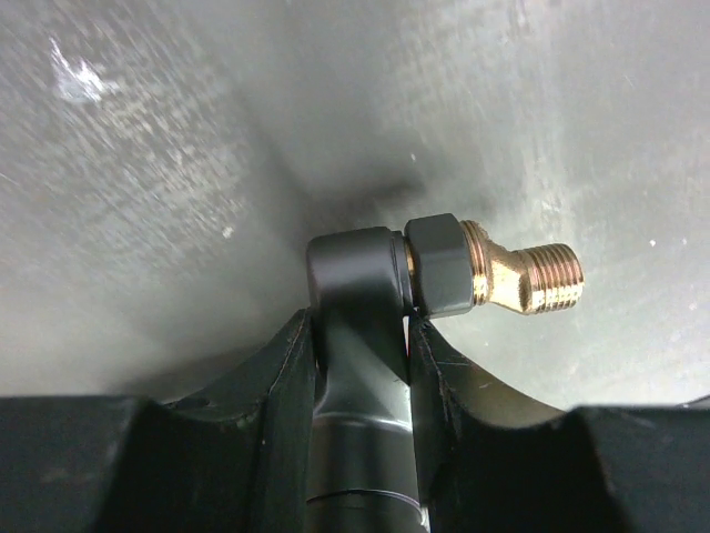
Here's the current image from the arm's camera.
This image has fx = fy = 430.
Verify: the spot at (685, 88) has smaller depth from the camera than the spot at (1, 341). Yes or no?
yes

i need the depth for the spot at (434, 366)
approximately 0.093 m

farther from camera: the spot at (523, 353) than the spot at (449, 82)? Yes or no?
yes

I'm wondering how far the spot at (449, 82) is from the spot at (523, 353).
approximately 0.152 m

